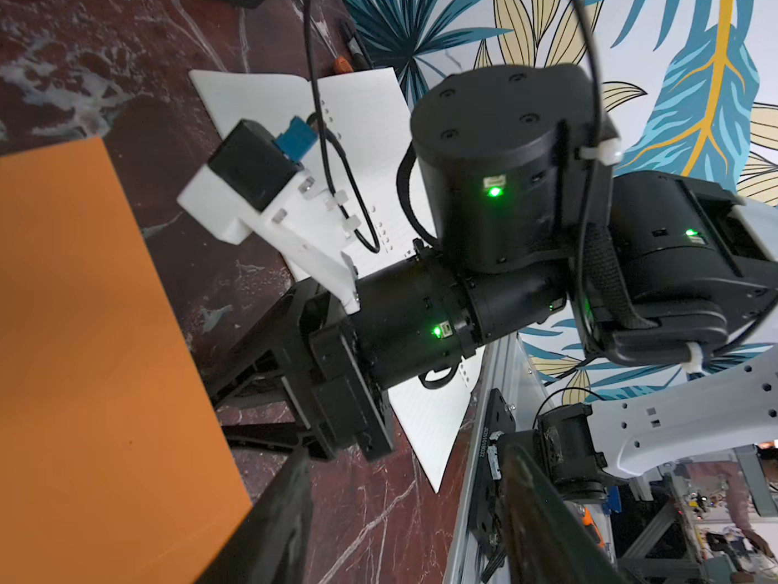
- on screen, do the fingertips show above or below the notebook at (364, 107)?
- below
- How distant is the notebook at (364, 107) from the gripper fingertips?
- about 42.9 cm
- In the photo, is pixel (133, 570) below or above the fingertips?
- below
